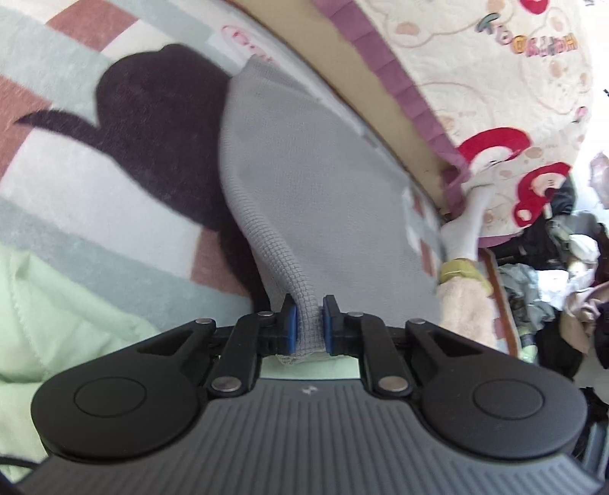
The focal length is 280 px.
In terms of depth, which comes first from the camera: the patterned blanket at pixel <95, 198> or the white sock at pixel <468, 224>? patterned blanket
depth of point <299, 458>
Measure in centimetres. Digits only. 4.1
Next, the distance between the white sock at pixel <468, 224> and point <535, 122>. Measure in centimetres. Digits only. 31.2
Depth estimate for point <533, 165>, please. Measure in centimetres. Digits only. 52.8
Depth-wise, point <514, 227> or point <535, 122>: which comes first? point <535, 122>
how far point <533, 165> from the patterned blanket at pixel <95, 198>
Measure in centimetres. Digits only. 80.7
